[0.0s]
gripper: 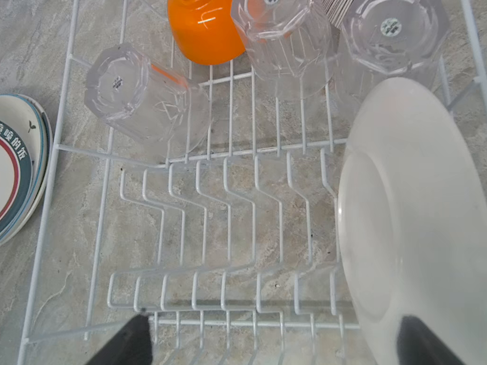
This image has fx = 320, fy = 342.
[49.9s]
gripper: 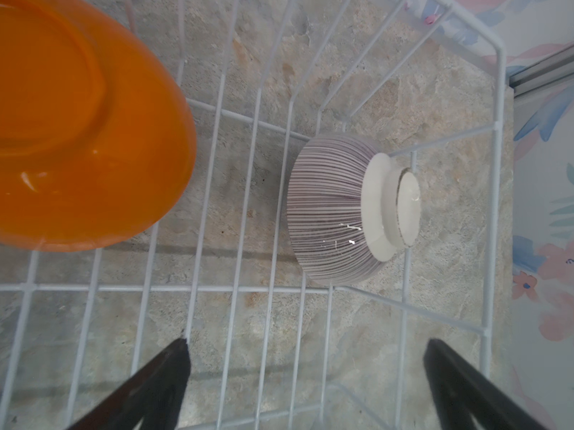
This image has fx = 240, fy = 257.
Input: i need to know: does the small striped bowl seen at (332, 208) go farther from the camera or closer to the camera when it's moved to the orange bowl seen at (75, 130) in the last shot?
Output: Closer.
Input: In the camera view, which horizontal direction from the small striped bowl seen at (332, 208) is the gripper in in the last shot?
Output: Left.
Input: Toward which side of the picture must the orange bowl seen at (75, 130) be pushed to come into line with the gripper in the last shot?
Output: Right.
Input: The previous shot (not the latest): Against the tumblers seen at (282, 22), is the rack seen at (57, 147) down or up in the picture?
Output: Down.
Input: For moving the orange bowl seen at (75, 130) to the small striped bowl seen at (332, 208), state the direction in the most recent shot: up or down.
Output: Down.
